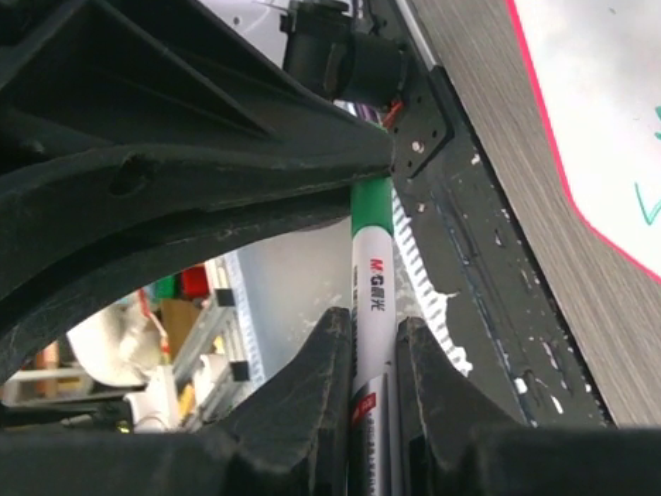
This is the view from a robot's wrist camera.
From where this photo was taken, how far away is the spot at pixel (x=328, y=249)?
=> approximately 685 mm
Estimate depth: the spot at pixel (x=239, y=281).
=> approximately 915 mm
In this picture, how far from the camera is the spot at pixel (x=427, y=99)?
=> approximately 528 mm
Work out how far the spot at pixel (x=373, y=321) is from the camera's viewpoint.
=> approximately 131 mm
